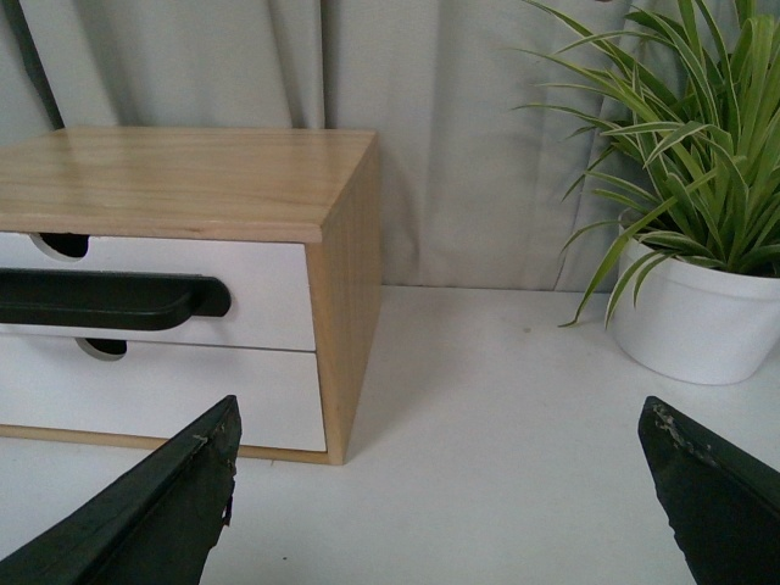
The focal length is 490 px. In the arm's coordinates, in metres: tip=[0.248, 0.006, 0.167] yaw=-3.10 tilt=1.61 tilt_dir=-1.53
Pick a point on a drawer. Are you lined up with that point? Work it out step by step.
Drawer: pixel (263, 287)
Where the gripper would land if lowered straight down: below the image
Gap right in the image ≈ -0.089 m
Gap up in the image ≈ 0.195 m
Image right, in the arm's axes = (cos(yaw), sin(yaw)) = (cos(-3.10), sin(-3.10)) = (-0.999, -0.042)
Image up, in the arm's axes = (-sin(yaw), cos(yaw)) = (0.042, -0.999)
Move = gap right · image right + gap up · image up = -0.089 · (-0.999, -0.042) + 0.195 · (0.042, -0.999) = (0.097, -0.191) m
Target = tip + move = (0.248, 0.006) + (0.097, -0.191) = (0.345, -0.185) m
Length of the move = √(0.097² + (-0.191)²) = 0.214 m
Lined up (within 0.02 m)? 0.214 ≥ 0.02, so no
